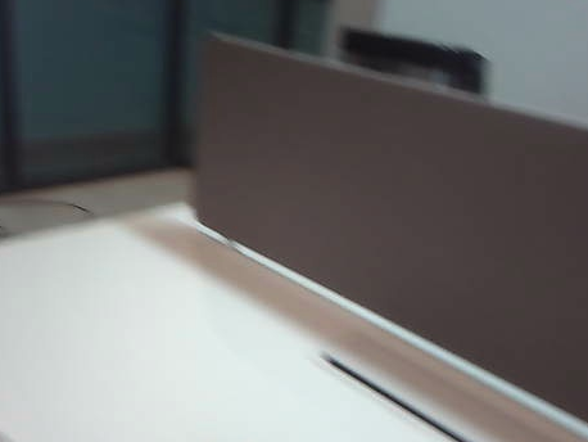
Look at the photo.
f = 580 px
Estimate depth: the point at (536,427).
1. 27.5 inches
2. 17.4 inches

1

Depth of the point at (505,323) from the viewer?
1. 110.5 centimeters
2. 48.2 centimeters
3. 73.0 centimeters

3

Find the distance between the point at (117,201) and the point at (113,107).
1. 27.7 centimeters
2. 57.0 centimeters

2

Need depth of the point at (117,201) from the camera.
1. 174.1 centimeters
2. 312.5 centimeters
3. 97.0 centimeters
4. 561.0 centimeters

2

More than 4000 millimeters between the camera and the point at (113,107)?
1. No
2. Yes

1

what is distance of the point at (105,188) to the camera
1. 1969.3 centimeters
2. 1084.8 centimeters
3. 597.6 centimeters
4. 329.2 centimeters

4

